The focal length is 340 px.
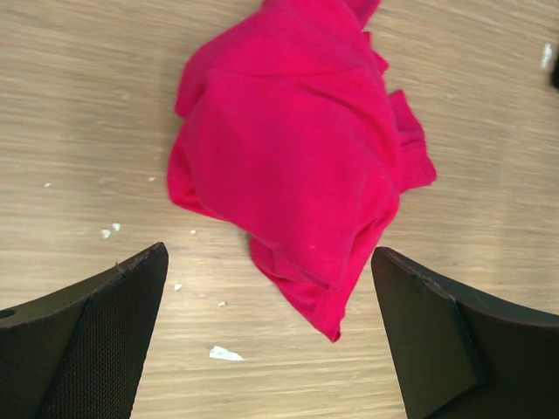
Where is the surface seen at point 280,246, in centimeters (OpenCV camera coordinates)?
(0.0, 2.7, 25.9)

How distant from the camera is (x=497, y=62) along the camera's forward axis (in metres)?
0.39

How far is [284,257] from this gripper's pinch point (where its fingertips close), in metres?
0.12

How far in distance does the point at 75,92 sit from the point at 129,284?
0.775 ft

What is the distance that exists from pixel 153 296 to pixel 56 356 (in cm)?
5.9

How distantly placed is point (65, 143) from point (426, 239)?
0.37 m

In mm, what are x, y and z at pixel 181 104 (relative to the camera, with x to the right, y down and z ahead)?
(-79, -86, 273)

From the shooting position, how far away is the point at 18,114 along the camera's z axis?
0.875 feet

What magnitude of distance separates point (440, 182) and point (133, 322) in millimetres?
368

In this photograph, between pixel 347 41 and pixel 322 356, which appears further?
pixel 322 356

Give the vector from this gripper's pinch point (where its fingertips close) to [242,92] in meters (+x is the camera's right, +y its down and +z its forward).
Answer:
(-0.024, -0.103, 0.094)

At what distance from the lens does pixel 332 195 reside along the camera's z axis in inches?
10.09

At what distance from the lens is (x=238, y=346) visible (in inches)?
13.55

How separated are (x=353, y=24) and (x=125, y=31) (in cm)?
19.0

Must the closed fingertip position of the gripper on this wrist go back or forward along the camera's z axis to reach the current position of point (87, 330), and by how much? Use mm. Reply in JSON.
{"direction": "back", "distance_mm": 64}

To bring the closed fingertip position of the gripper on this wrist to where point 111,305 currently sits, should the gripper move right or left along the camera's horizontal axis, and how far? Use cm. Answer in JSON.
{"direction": "left", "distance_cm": 4.5}

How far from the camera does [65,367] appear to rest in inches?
2.99

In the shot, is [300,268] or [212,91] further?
[300,268]

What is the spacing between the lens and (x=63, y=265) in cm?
28.9

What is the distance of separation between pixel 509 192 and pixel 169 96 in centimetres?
40.9

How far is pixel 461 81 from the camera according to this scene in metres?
0.38

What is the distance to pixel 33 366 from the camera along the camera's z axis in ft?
0.22

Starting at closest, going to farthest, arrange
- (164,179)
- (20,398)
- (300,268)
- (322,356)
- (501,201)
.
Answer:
(20,398)
(300,268)
(164,179)
(322,356)
(501,201)

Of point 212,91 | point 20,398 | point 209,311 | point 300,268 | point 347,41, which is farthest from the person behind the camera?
point 209,311

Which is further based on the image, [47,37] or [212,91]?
[47,37]

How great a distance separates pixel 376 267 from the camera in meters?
0.15

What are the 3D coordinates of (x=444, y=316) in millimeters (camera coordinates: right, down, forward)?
(43, 28, 89)
